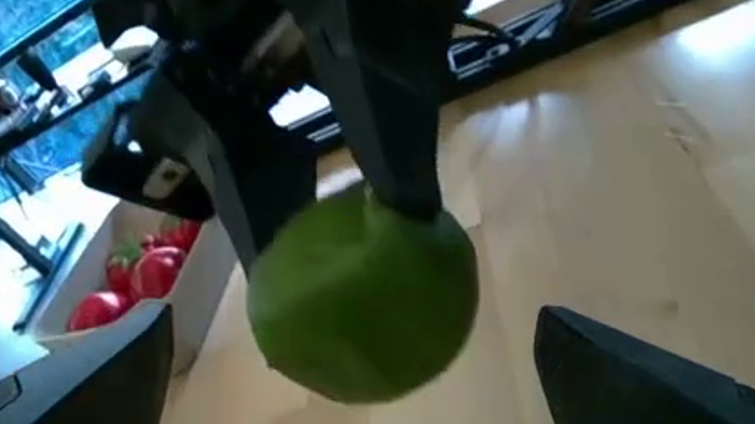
from the camera's view, the green lime located at (364,276) is, relative to the tomato located at (104,307), on the right.
the green lime located at (364,276) is the destination; in depth from the camera, the tomato located at (104,307) goes closer
